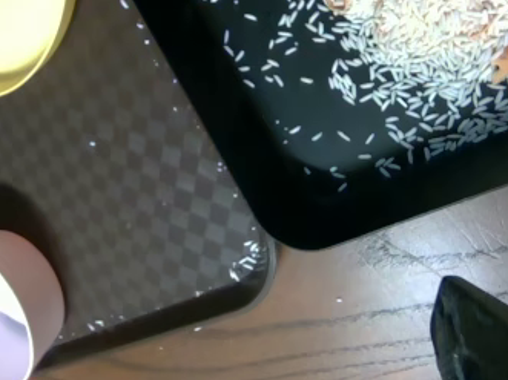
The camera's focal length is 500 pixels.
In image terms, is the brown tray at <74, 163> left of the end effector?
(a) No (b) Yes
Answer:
(b)
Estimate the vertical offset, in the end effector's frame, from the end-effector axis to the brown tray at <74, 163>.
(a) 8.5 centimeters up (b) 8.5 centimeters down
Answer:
(b)
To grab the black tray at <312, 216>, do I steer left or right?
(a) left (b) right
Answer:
(b)
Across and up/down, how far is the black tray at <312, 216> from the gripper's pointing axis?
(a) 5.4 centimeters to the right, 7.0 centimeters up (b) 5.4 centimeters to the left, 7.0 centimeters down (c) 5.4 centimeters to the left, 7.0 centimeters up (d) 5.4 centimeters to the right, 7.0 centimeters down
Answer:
(d)
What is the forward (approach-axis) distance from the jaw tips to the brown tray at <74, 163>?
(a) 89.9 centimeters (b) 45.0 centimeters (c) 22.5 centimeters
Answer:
(c)
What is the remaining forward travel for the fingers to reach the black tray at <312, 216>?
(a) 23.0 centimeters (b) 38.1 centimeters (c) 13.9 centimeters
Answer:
(c)
